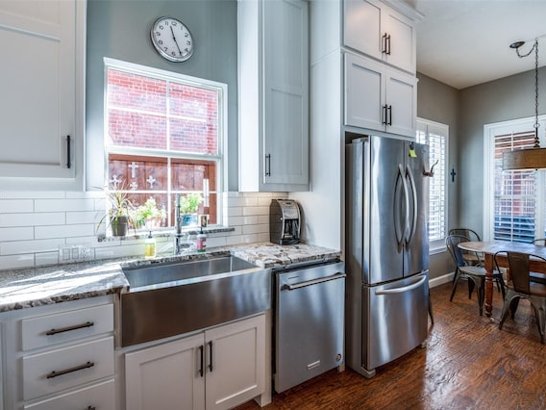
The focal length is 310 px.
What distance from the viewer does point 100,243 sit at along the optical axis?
1.95m

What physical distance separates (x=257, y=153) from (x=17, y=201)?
1.51 metres

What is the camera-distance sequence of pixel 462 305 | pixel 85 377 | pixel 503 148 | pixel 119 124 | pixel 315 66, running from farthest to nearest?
pixel 503 148
pixel 462 305
pixel 315 66
pixel 119 124
pixel 85 377

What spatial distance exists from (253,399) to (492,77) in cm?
512

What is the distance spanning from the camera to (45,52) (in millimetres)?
1491

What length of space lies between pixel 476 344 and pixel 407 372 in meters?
0.93

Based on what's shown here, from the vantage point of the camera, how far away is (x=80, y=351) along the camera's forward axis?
1320mm

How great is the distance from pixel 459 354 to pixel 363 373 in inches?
37.7

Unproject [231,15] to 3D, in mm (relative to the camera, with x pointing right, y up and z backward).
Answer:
(-345, 1546, -2484)

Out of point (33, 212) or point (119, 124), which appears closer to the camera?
point (33, 212)

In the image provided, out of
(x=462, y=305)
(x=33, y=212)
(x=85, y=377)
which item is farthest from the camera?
(x=462, y=305)

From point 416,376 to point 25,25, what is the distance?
3.24m

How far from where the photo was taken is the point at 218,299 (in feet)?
5.52

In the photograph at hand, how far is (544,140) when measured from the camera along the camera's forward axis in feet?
13.5

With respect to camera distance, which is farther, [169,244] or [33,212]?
[169,244]

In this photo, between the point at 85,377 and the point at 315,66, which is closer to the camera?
the point at 85,377

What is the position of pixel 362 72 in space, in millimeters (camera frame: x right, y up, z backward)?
(686, 1015, -2373)

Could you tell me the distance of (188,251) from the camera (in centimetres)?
218

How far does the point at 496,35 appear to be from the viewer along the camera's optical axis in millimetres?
3352

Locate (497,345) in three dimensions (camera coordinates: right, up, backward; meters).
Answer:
(2.00, -1.25, -2.81)

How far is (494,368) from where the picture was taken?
2438 millimetres

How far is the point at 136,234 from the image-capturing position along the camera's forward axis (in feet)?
6.86

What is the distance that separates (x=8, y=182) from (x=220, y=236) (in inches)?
54.6
